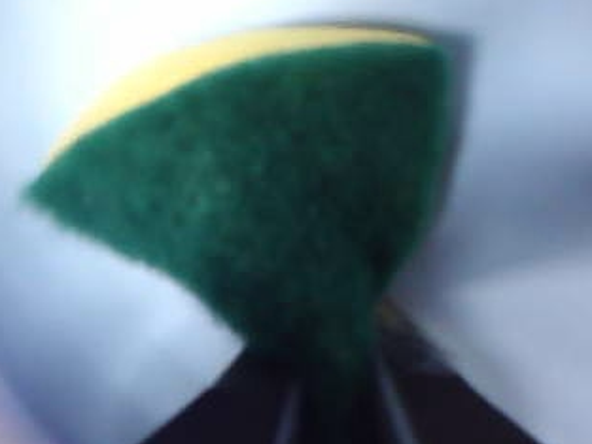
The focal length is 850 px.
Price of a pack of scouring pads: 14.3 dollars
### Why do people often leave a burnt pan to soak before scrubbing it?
Soaking softens the stuck-on food so it comes off more easily.

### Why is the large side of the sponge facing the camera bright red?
It isn't red; it's dark green.

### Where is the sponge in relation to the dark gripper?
Held between its fingers.

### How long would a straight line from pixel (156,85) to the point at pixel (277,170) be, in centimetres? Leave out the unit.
3.3

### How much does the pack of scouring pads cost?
14.3 dollars

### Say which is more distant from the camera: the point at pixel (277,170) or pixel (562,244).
pixel (562,244)

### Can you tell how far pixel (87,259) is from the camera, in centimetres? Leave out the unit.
18.5

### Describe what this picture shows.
A blurry close-up shows a green and yellow sponge pinched by a dark gripper in front of a pale, bluish-white surface.

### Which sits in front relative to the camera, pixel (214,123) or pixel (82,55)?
pixel (214,123)

